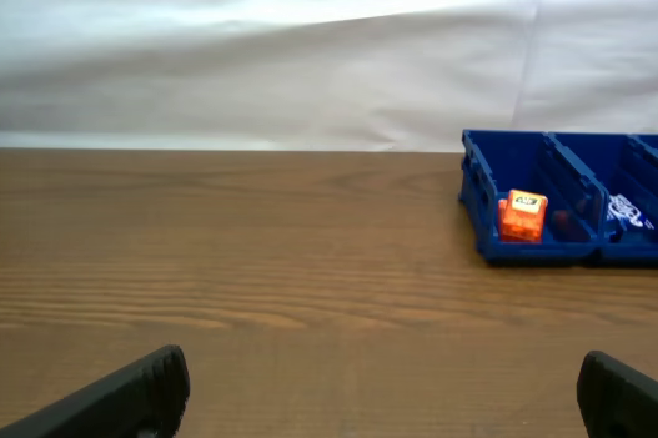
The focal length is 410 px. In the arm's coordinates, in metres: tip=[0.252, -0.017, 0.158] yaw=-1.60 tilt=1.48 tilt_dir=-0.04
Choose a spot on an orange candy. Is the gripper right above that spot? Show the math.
Orange candy: at (523, 210)
Spot straight below the gripper: below the image
Gap right in the image ≈ 0.131 m
Gap up in the image ≈ 0.283 m
Image right, in the arm's axes = (cos(yaw), sin(yaw)) = (cos(-1.60), sin(-1.60)) = (-0.029, -1.000)
Image up, in the arm's axes = (-sin(yaw), cos(yaw)) = (1.000, -0.029)
Move = gap right × image right + gap up × image up = 0.131 × (-0.029, -1.000) + 0.283 × (1.000, -0.029) = (0.279, -0.139) m
New position = tip + move = (0.252, -0.017) + (0.279, -0.139) = (0.531, -0.156) m
Distance to move = √(0.279² + (-0.139)²) = 0.312 m
Lined up (within 0.02 m)? 0.312 ≥ 0.02, so no
